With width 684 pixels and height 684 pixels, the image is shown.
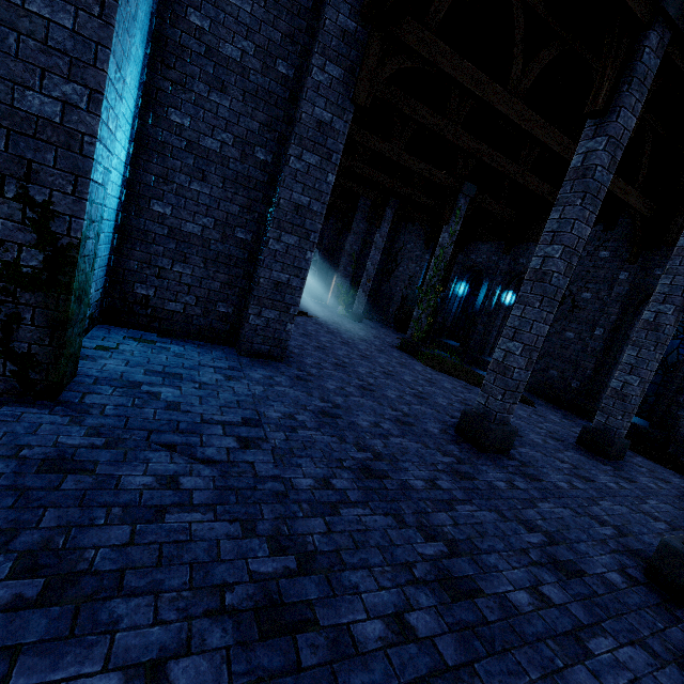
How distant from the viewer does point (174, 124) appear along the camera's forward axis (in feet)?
19.6

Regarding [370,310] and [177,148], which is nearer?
[177,148]

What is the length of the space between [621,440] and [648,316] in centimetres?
279

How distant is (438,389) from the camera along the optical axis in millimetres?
9406

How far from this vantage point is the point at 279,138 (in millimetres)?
6652

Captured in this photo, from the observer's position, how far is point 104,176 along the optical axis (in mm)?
3625

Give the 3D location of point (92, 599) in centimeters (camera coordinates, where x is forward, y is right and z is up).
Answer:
(191, -139, -144)

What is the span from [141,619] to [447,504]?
10.2 ft

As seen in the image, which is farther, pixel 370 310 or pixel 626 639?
pixel 370 310

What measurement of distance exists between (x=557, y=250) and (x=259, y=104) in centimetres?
584

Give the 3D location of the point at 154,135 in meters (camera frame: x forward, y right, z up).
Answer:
(5.90, -3.24, 3.57)

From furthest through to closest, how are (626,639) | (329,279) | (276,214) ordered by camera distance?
(329,279) > (276,214) > (626,639)

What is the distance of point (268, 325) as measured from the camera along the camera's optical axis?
7098mm

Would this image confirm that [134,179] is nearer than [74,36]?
No

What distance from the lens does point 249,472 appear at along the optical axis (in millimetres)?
3455

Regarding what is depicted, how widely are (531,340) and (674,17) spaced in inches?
190

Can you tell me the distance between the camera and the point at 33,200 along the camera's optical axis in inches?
122

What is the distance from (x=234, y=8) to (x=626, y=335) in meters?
13.2

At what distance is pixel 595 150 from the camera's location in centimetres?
513

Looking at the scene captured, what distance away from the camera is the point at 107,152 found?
3.55m

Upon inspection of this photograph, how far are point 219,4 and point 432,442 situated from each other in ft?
26.6

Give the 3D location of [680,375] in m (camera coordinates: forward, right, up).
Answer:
(9.45, 9.34, -0.93)

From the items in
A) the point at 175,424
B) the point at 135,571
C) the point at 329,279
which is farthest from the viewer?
the point at 329,279
